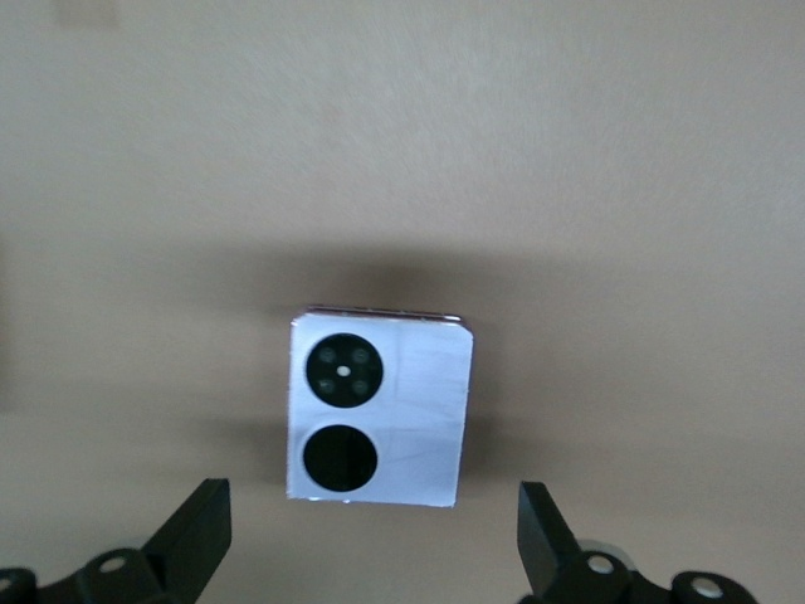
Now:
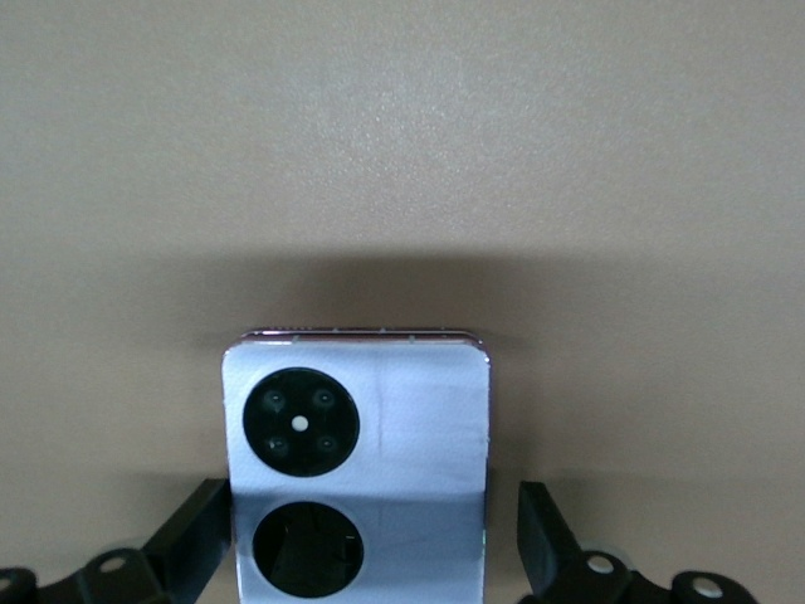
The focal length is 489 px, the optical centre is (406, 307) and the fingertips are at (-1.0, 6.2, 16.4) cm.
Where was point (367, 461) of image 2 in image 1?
[385, 399]
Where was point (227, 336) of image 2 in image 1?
[290, 308]
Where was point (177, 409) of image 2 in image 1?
[250, 357]
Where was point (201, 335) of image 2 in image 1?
[272, 306]
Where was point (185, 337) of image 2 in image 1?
[259, 307]
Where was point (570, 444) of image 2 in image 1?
[525, 398]
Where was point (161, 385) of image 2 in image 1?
[240, 340]
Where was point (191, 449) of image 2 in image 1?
[258, 386]
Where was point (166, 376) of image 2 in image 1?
[244, 334]
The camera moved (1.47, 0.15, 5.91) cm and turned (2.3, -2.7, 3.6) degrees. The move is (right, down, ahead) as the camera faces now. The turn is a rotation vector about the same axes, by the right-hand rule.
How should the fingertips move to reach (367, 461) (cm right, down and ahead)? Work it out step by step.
In image 1: (385, 399)
Lens distortion: small
Without the rotation = (385, 399) rotated by (-2.3, 2.7, -3.6) degrees = (414, 420)
Parallax in x = 414 - 367 = 47 px
Pixels from centre = 414 - 406 = 8 px
Depth = (focal length * move right - pixels from centre * move ahead) / parallax = (489 * 1.47 - 8 * 5.91) / 47 = (718.83 - 47.28) / 47 = 671.55 / 47 = 14.3 cm
Right of the camera = (x - centre x) * depth / focal length = (367 - 406) * 14.3 / 489 = -1.1 cm
Down from the camera = (y - centre y) * depth / focal length = (461 - 307) * 14.3 / 489 = 4.5 cm
From the fingertips = (right, down, depth) - fingertips = (-1.1, 4.5, 14.3) - (-1.0, 6.2, 16.4) = (-0.1, -1.7, -2.1) cm
Would closing now pinch that exact spot? no
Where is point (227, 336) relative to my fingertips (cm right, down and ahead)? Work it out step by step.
In image 1: (290, 308)
Lens distortion: small
Without the rotation = (290, 308) rotated by (-2.3, 2.7, -3.6) degrees = (315, 334)
Parallax in x = 315 - 227 = 88 px
Pixels from centre = 315 - 406 = -91 px
Depth = (focal length * move right - pixels from centre * move ahead) / parallax = (489 * 1.47 - (-91) * 5.91) / 88 = (718.83 - (-537.81)) / 88 = 1256.64 / 88 = 14.3 cm
Right of the camera = (x - centre x) * depth / focal length = (227 - 406) * 14.3 / 489 = -5.2 cm
Down from the camera = (y - centre y) * depth / focal length = (336 - 307) * 14.3 / 489 = 0.8 cm
From the fingertips = (right, down, depth) - fingertips = (-5.2, 0.8, 14.3) - (-1.0, 6.2, 16.4) = (-4.2, -5.4, -2.1) cm
Would closing now pinch that exact spot? no
